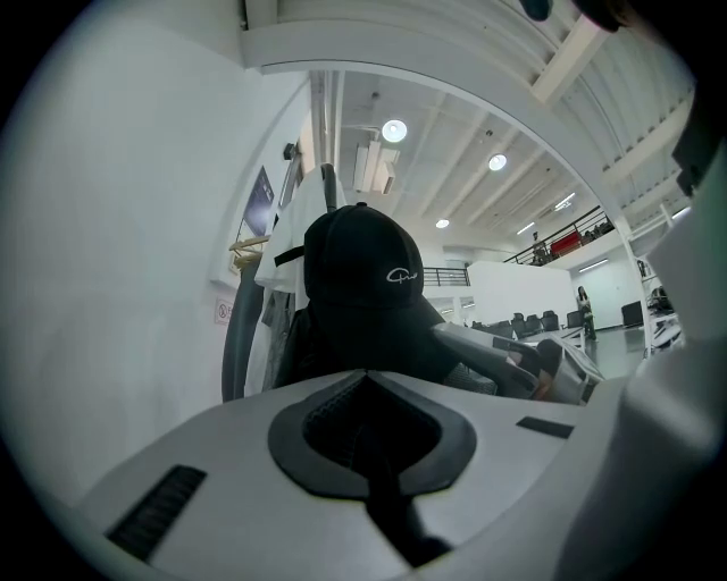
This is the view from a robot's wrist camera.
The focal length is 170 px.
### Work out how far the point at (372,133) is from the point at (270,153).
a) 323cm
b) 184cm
a)

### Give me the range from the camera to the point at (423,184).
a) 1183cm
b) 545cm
b)

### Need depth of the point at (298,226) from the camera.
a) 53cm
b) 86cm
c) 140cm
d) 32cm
d)

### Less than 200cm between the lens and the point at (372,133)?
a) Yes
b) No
b)

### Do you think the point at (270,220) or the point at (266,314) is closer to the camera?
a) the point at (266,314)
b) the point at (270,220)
a)

